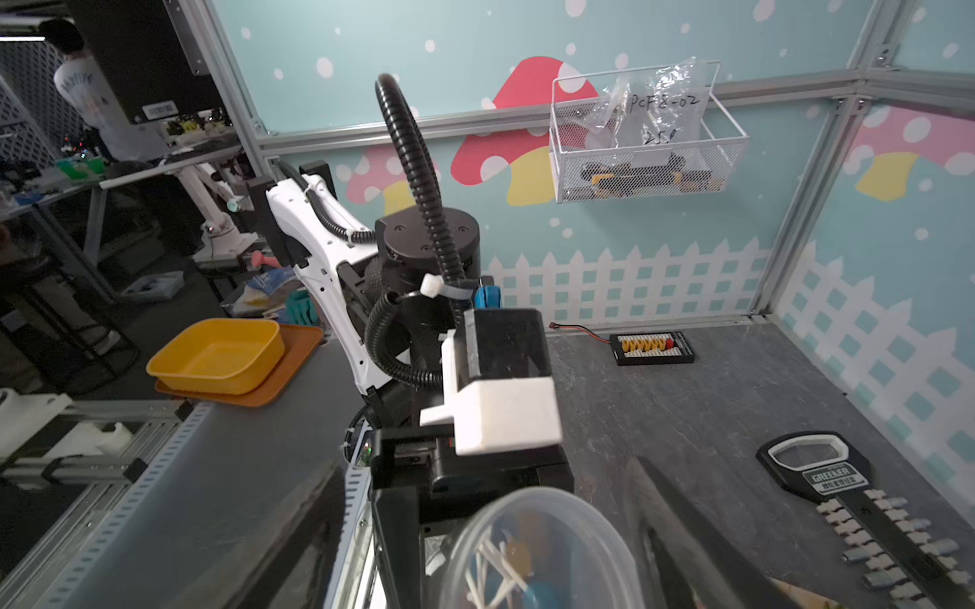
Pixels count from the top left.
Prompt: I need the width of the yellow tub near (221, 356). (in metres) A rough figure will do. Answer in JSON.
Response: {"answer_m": 0.26}

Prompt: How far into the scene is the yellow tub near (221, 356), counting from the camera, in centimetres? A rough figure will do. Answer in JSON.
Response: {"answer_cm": 79}

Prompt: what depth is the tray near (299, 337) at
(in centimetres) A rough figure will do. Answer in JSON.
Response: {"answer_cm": 83}

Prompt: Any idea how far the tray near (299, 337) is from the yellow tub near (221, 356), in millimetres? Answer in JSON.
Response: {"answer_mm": 172}

